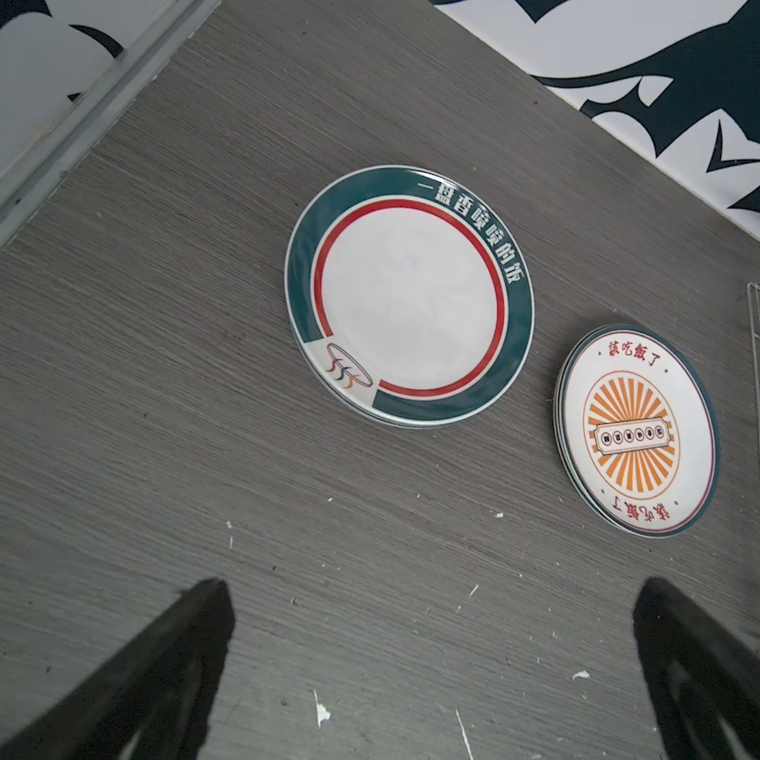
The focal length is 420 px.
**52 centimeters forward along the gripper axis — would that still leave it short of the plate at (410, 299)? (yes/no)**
No.

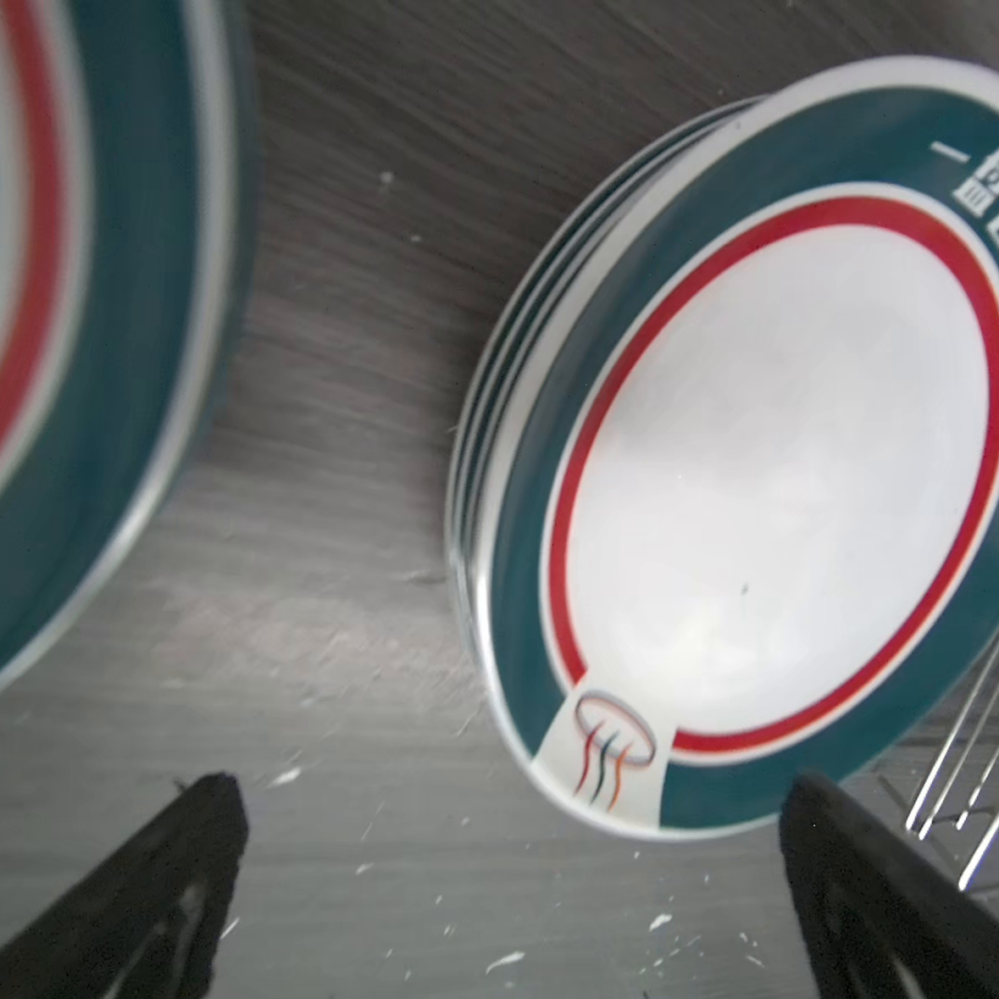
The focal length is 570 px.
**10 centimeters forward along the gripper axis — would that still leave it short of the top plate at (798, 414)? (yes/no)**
No.

